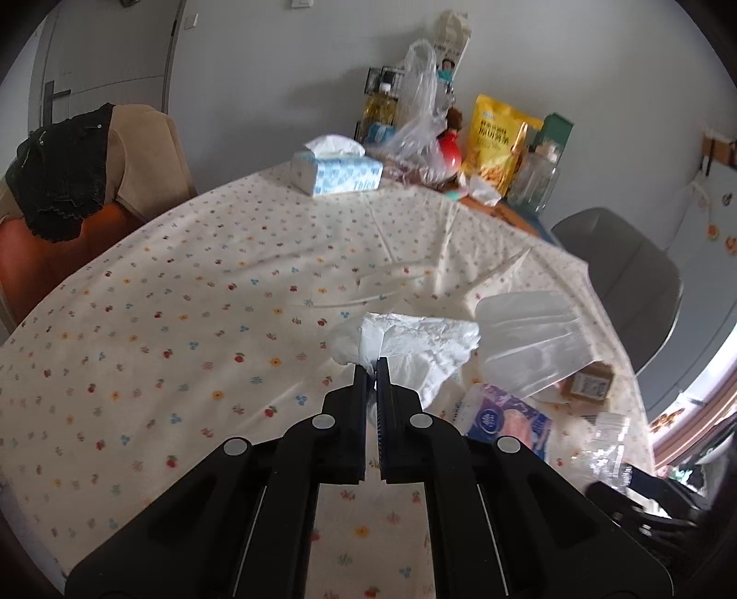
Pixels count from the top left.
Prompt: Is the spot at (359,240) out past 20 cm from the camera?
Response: Yes

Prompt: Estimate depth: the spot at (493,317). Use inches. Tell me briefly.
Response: Along the camera's viewing axis, the spot at (493,317) is 9.0 in out.

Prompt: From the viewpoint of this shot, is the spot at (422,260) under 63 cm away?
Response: Yes

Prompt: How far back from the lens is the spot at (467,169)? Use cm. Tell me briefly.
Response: In camera coordinates, the spot at (467,169) has a depth of 70.0 cm.

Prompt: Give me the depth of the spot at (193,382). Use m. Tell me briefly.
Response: The spot at (193,382) appears at a camera distance of 0.155 m.

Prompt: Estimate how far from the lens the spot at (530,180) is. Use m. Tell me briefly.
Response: The spot at (530,180) is at a depth of 0.685 m.

